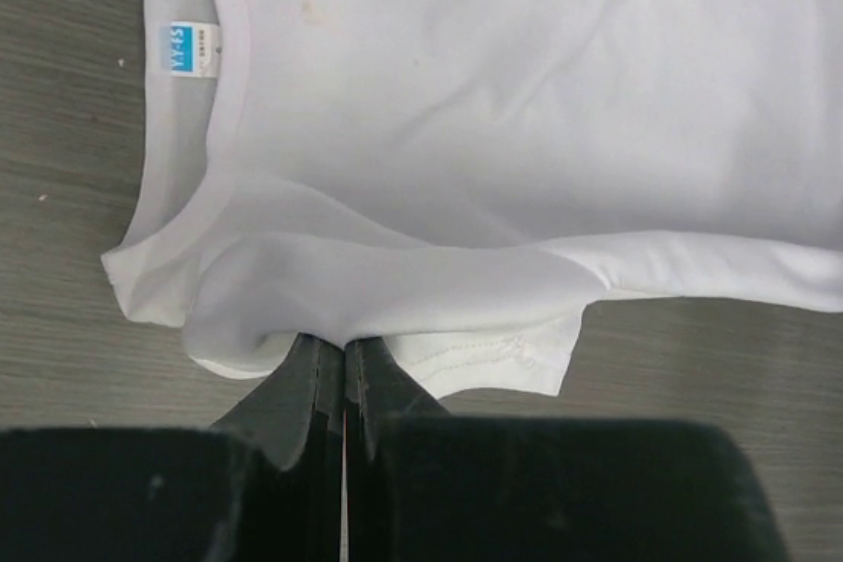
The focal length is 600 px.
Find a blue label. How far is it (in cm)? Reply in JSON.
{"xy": [181, 32], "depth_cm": 28.2}
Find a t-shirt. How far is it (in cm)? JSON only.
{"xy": [514, 101], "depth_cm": 34.2}
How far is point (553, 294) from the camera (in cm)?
18.4
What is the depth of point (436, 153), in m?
0.334
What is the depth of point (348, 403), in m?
0.087
